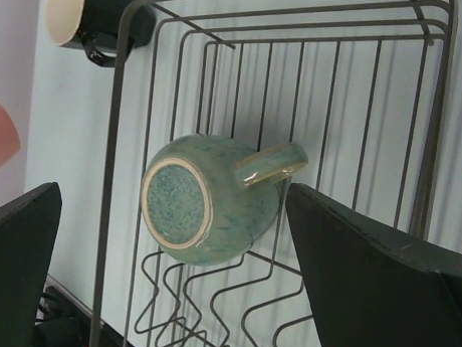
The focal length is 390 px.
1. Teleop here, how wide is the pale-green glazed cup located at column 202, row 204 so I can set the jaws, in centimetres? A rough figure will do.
I'd estimate 11 cm.
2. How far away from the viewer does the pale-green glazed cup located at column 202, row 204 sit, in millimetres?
Roughly 285 mm.
